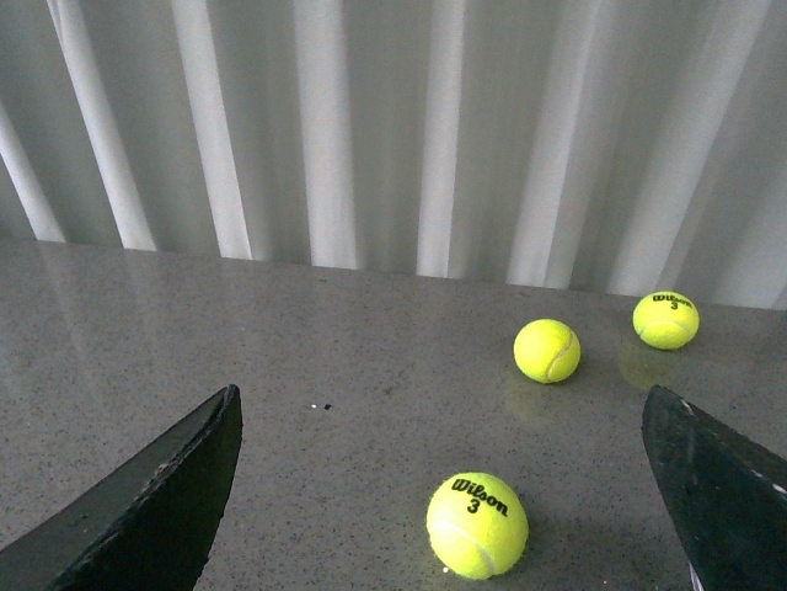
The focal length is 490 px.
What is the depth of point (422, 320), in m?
0.627
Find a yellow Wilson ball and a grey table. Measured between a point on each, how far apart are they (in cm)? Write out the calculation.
Yellow Wilson ball: pixel (478, 526), depth ≈ 31.7 cm
Grey table: pixel (309, 371), depth ≈ 53.5 cm
Difference in the image plane ≈ 16.3 cm
Depth difference = 53.5 - 31.7 = 21.8 cm
Distance = √(difference in the image plane² + depth difference²) = √(16.3² + 21.8²) = 27.2 cm
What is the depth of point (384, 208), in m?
0.688
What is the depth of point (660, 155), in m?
0.588
